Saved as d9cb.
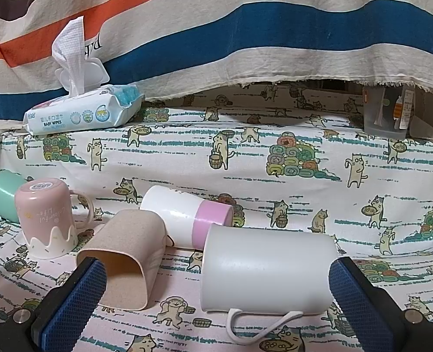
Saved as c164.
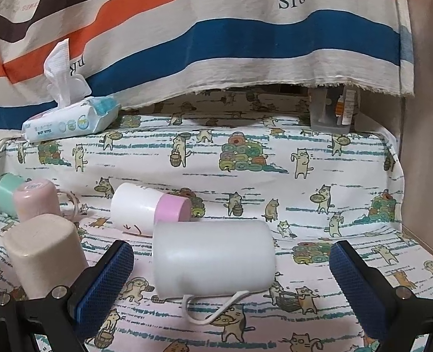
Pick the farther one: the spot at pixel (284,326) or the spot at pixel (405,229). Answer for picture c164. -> the spot at pixel (405,229)
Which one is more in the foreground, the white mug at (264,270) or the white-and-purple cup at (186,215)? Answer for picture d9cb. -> the white mug
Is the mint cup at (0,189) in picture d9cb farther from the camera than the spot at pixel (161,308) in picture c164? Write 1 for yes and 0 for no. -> 1
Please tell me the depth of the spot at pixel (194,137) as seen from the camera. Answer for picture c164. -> approximately 14.7 inches
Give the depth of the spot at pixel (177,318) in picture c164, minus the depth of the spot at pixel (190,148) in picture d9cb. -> -7.2 inches
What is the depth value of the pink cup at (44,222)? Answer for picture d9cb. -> approximately 11.2 inches
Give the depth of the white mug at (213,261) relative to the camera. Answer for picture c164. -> approximately 7.7 inches
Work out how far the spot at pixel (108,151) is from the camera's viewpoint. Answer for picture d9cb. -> approximately 15.4 inches
